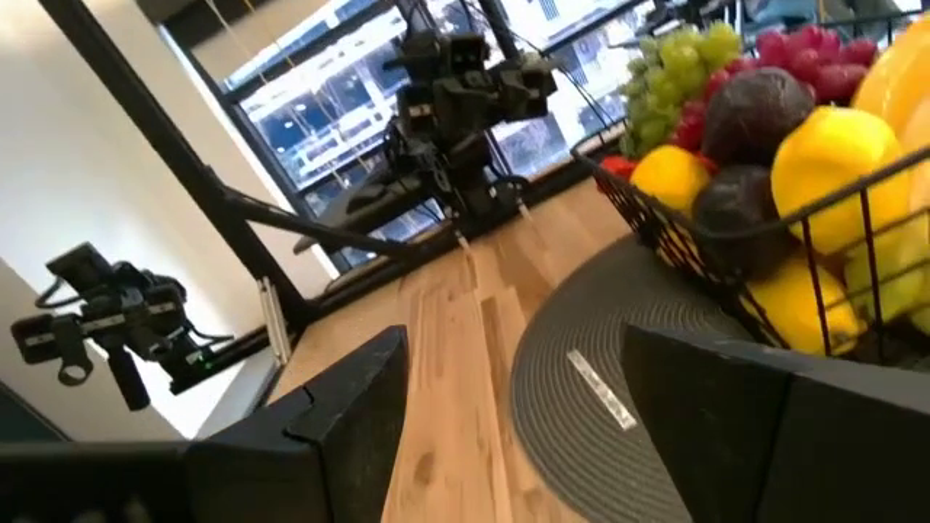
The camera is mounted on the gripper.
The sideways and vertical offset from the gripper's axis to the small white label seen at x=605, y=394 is 8.1 centimeters right and 15.0 centimeters down.
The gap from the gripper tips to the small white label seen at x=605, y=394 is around 25.3 centimeters.
